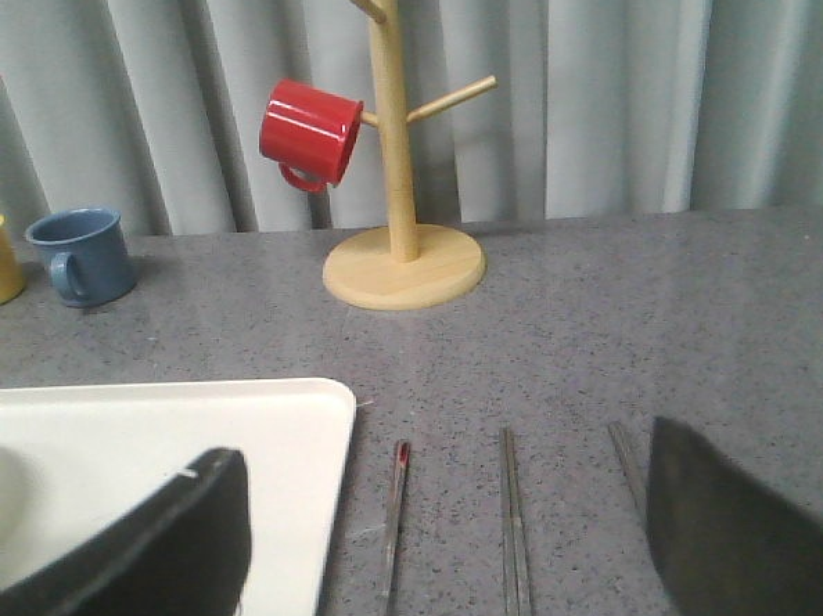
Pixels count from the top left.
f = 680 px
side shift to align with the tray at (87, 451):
22.8 centimetres to the left
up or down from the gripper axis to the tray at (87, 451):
down
